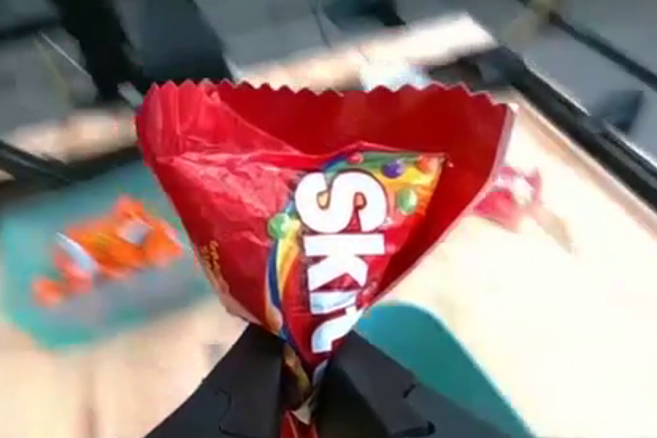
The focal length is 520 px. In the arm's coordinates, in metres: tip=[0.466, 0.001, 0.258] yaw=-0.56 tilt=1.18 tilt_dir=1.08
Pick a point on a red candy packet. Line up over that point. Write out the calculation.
Red candy packet: at (324, 202)
Going straight down, the gripper lands at: (304, 336)
Gap right in the picture: about 0.007 m
Gap up in the picture: about 0.006 m
Picture right, in the arm's axes = (cos(yaw), sin(yaw)) = (cos(-0.56), sin(-0.56)) = (0.847, -0.531)
Picture up, in the arm's axes = (-sin(yaw), cos(yaw)) = (0.531, 0.847)
Move = gap right * picture right + gap up * picture up = 0.007 * (0.847, -0.531) + 0.006 * (0.531, 0.847) = (0.009, 0.001) m
Goal = tip + move = (0.466, 0.001) + (0.009, 0.001) = (0.475, 0.002) m
Length of the move = sqrt(0.009^2 + 0.001^2) = 0.009 m
Already lined up (within 0.02 m)? 0.009 < 0.02, so yes
